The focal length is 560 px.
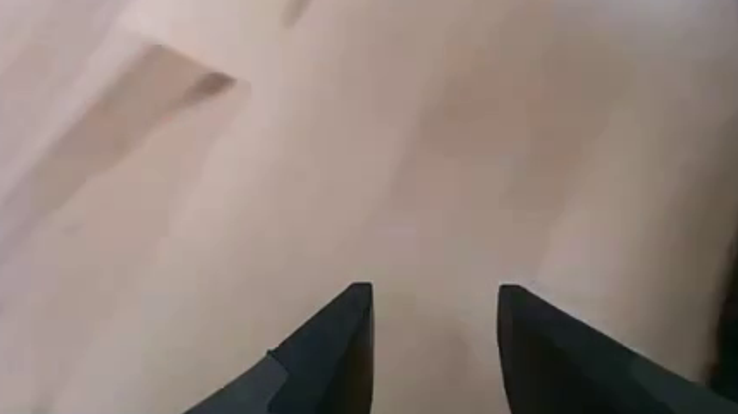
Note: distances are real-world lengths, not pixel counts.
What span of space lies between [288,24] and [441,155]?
0.056 meters

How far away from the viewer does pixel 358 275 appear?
0.447ft

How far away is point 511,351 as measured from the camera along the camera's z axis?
3.68 inches

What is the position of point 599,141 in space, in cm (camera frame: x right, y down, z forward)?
(6.1, -1.7, 14.5)

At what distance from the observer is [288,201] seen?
141mm

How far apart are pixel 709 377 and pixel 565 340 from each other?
0.075m

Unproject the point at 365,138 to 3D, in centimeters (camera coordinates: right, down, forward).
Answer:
(-0.1, -1.8, 14.6)

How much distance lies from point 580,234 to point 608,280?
0.043ft

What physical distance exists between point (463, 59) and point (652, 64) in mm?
52

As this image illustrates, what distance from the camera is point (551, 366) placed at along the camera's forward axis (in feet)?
0.255

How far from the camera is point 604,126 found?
0.480 ft

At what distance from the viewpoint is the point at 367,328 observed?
87 millimetres

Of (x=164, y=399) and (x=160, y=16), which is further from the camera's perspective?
(x=160, y=16)

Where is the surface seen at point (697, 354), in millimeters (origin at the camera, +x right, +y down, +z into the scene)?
(78, 35, 130)

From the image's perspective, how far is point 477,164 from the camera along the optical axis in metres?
0.144

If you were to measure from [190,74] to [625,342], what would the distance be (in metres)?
0.130

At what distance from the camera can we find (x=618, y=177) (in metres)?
0.142

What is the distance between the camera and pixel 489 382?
5.07 inches

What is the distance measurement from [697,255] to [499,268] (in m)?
0.050
